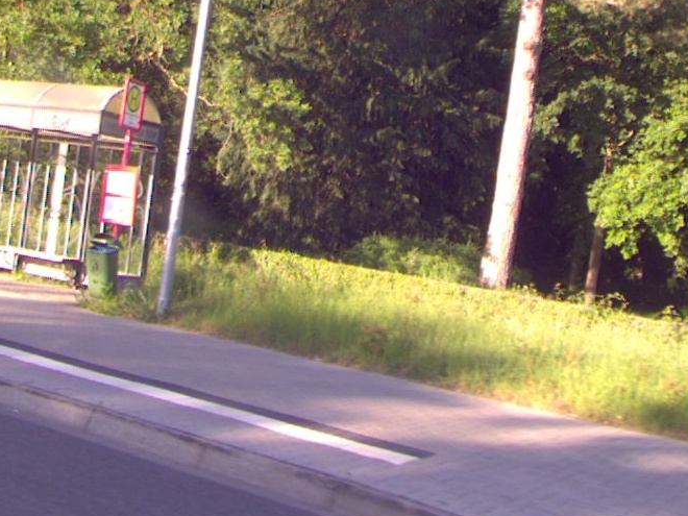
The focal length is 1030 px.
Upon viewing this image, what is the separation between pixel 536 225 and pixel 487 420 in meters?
43.5

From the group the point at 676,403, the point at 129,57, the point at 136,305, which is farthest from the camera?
the point at 129,57

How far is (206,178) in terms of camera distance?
158ft

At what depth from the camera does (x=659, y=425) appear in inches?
391

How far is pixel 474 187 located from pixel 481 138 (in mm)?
5131

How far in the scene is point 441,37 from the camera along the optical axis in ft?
138

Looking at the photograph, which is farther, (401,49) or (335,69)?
(401,49)

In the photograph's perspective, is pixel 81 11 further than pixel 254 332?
Yes

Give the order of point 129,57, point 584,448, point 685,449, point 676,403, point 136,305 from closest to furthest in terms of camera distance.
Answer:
1. point 584,448
2. point 685,449
3. point 676,403
4. point 136,305
5. point 129,57

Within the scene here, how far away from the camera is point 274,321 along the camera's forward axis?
40.3ft

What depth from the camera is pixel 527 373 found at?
10946mm

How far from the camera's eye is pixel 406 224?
38.8 meters

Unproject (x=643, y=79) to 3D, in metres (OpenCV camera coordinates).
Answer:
(12.08, -6.94, 41.99)

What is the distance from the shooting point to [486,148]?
4075 cm

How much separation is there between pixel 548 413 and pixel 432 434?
256 centimetres

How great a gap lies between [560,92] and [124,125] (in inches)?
1239

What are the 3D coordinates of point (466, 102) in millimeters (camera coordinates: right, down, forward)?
(4872, -5988, 41296)

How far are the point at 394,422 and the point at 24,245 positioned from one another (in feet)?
32.4

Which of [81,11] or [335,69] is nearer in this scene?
[81,11]

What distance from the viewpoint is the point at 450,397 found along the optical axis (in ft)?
34.4

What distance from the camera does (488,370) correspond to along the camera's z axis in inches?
434

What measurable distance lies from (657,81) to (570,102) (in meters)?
11.8

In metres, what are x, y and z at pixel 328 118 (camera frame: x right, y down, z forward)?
(-0.58, -5.11, 38.84)
